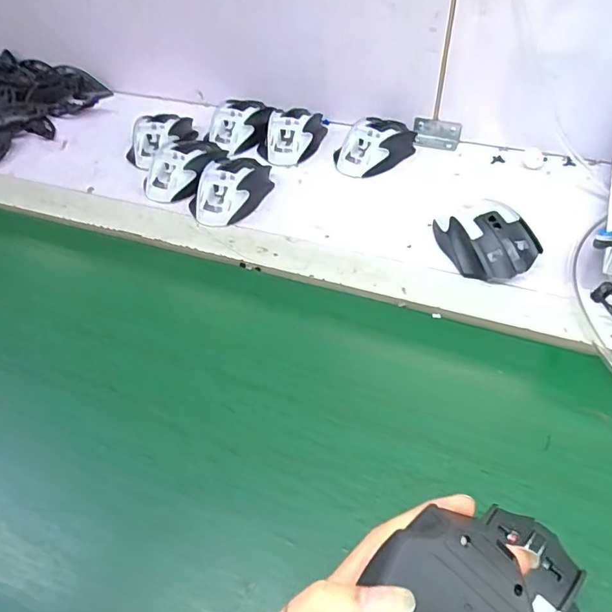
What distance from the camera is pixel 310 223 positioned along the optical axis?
52.8 centimetres

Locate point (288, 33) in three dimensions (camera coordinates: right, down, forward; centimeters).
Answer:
(-2.1, -33.1, 59.9)

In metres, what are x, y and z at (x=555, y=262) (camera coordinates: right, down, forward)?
(0.237, -0.042, 0.469)

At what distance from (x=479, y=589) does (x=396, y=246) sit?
35.1 centimetres

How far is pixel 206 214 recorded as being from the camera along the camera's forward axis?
1.767 ft

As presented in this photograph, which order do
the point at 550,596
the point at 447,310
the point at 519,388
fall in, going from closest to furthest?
the point at 550,596 → the point at 519,388 → the point at 447,310

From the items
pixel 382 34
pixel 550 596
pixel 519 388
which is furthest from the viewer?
pixel 382 34

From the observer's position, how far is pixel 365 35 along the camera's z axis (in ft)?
1.870

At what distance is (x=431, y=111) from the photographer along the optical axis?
2.032ft

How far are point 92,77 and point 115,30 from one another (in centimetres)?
8.9

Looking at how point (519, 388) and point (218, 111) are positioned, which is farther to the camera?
point (218, 111)

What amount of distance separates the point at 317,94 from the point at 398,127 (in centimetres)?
12.1

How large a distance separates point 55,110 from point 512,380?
725 millimetres

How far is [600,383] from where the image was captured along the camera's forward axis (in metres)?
0.381

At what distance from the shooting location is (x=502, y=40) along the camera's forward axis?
53.8 centimetres

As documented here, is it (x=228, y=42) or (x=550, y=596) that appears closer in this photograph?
(x=550, y=596)

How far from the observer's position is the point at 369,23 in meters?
0.559

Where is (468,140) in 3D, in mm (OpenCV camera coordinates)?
(206, -211, 626)

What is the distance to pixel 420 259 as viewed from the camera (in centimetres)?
48.6

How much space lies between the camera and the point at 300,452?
0.359m

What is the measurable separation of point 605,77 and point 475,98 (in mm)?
134

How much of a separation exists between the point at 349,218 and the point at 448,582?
39.4cm
